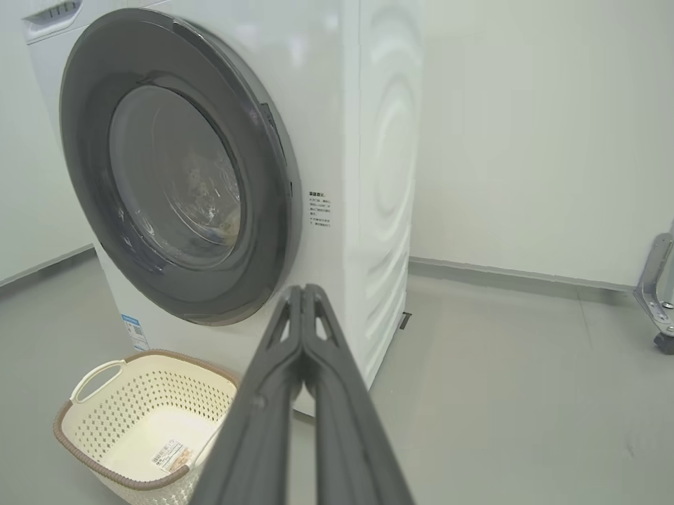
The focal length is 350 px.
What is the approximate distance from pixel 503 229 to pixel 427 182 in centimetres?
24.8

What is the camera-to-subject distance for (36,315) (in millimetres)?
1043

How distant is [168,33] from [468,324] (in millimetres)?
910

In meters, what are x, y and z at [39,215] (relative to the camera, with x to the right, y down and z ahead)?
(-1.097, -0.136, 1.171)

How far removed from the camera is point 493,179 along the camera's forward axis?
972 millimetres

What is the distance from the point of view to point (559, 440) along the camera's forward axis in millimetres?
647

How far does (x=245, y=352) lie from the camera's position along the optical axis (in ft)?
2.126

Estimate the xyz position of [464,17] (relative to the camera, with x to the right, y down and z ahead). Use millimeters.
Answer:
(305, -563, 840)

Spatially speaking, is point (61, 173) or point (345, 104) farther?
point (61, 173)

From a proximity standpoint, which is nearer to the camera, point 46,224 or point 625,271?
point 625,271

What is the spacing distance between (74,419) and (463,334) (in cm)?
85.6

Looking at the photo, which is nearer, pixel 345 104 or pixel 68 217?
pixel 345 104

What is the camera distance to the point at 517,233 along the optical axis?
3.322 ft

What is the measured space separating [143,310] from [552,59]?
43.12 inches

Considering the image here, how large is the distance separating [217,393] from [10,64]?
4.222 feet

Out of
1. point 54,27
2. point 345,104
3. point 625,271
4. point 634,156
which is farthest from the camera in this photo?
point 625,271

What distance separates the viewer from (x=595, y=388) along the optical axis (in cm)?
75.4

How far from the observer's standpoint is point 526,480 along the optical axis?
0.582 meters

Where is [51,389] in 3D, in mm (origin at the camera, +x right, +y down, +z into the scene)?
(-677, 328, 754)

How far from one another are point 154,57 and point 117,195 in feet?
0.986

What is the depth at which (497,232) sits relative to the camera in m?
1.029

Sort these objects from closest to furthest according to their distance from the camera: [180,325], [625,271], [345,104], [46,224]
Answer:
[345,104] → [180,325] → [625,271] → [46,224]

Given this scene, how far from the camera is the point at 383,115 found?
51.0 centimetres
